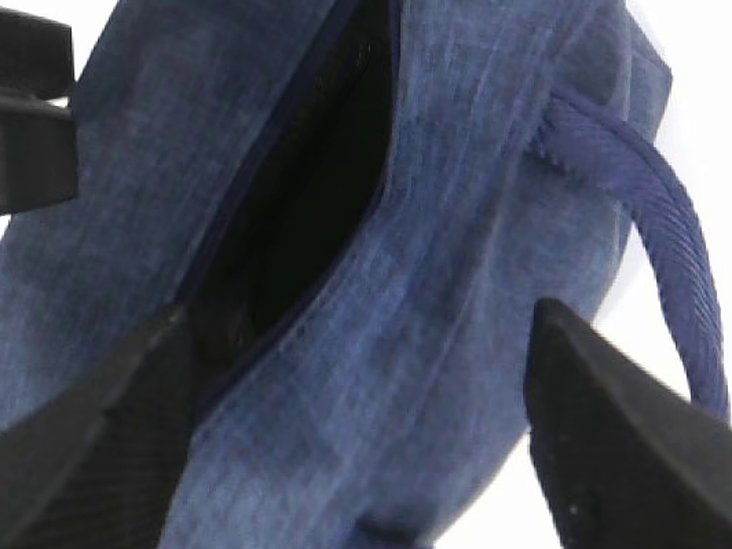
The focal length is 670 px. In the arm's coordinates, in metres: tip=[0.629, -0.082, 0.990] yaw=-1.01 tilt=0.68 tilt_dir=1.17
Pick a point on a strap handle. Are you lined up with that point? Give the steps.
Strap handle: pixel (662, 233)
Going straight down, the gripper lands at: (538, 307)
Gap right in the image ≈ 0.052 m
Gap up in the image ≈ 0.022 m
Image right, in the arm's axes = (cos(yaw), sin(yaw)) = (cos(-1.01), sin(-1.01)) = (0.532, -0.847)
Image up, in the arm's axes = (-sin(yaw), cos(yaw)) = (0.847, 0.532)
Move = gap right · image right + gap up · image up = 0.052 · (0.532, -0.847) + 0.022 · (0.847, 0.532) = (0.046, -0.032) m
Goal = tip + move = (0.629, -0.082) + (0.046, -0.032) = (0.675, -0.114) m
Distance to move = √(0.046² + (-0.032)²) = 0.056 m
Lined up (within 0.02 m)? 0.056 ≥ 0.02, so no
